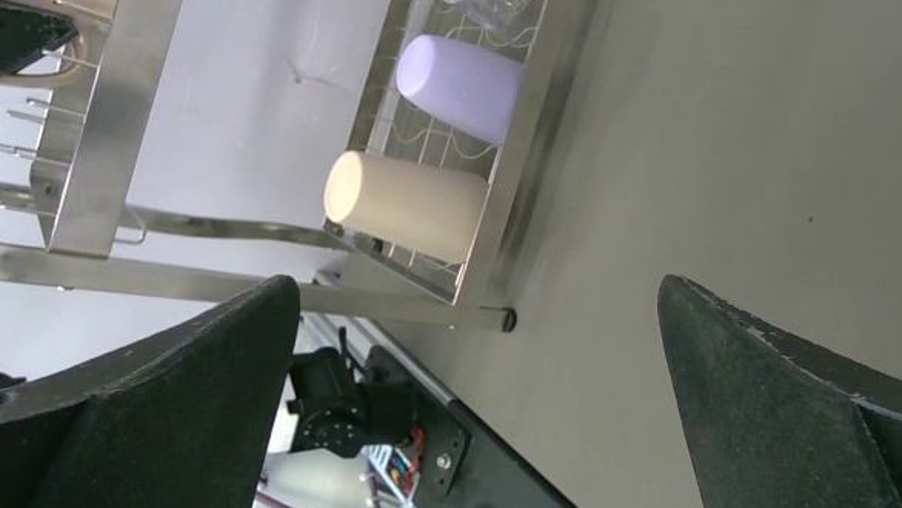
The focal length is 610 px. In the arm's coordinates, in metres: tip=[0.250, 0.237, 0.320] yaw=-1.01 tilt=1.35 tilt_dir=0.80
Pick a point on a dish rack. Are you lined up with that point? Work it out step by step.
Dish rack: at (94, 122)
Spot straight below the gripper: (867, 371)
Error right in the picture: about -0.257 m
Error up in the picture: about 0.127 m
Picture right, in the arm's axes = (cos(yaw), sin(yaw)) = (cos(-1.01), sin(-1.01)) = (0.532, -0.847)
Picture up, in the arm's axes = (-sin(yaw), cos(yaw)) = (0.847, 0.532)
Move = error right * picture right + error up * picture up = -0.257 * (0.532, -0.847) + 0.127 * (0.847, 0.532) = (-0.029, 0.285) m
New position = tip + move = (0.250, 0.237) + (-0.029, 0.285) = (0.221, 0.522) m
Distance to move = sqrt((-0.029)^2 + 0.285^2) = 0.286 m
Lined up (within 0.02 m)? 0.286 >= 0.02, so no
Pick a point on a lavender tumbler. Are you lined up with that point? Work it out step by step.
Lavender tumbler: at (453, 79)
Spot straight below the gripper: (867, 371)
Error right in the picture: about -0.214 m
Error up in the picture: about 0.233 m
Picture right, in the arm's axes = (cos(yaw), sin(yaw)) = (cos(-1.01), sin(-1.01)) = (0.532, -0.847)
Picture up, in the arm's axes = (-sin(yaw), cos(yaw)) = (0.847, 0.532)
Move = error right * picture right + error up * picture up = -0.214 * (0.532, -0.847) + 0.233 * (0.847, 0.532) = (0.084, 0.305) m
New position = tip + move = (0.250, 0.237) + (0.084, 0.305) = (0.334, 0.542) m
Distance to move = sqrt(0.084^2 + 0.305^2) = 0.316 m
Lined up (within 0.02 m)? 0.316 >= 0.02, so no
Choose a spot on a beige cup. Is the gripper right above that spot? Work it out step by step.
Beige cup: at (419, 207)
Spot straight below the gripper: (867, 371)
Error right in the picture: about -0.267 m
Error up in the picture: about 0.142 m
Picture right, in the arm's axes = (cos(yaw), sin(yaw)) = (cos(-1.01), sin(-1.01)) = (0.532, -0.847)
Picture up, in the arm's axes = (-sin(yaw), cos(yaw)) = (0.847, 0.532)
Move = error right * picture right + error up * picture up = -0.267 * (0.532, -0.847) + 0.142 * (0.847, 0.532) = (-0.022, 0.302) m
New position = tip + move = (0.250, 0.237) + (-0.022, 0.302) = (0.228, 0.539) m
Distance to move = sqrt((-0.022)^2 + 0.302^2) = 0.303 m
Lined up (within 0.02 m)? 0.303 >= 0.02, so no
